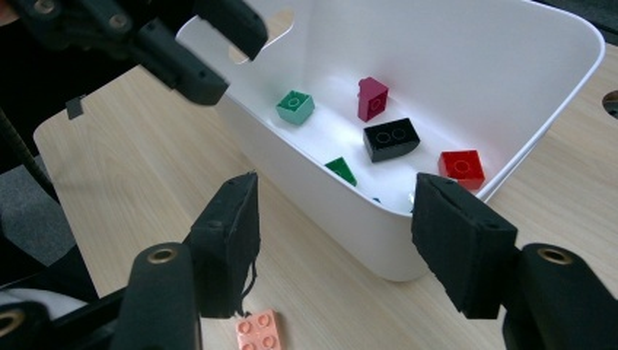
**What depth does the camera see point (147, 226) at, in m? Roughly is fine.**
0.33 m from the camera.

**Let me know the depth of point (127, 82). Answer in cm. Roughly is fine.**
The camera is 48 cm from point (127, 82).

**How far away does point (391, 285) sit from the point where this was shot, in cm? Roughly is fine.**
The depth is 27 cm.

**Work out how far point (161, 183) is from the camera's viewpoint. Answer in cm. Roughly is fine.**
I'd say 36 cm.

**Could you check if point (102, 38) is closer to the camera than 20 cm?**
yes

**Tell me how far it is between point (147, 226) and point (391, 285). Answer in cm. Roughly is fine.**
25 cm

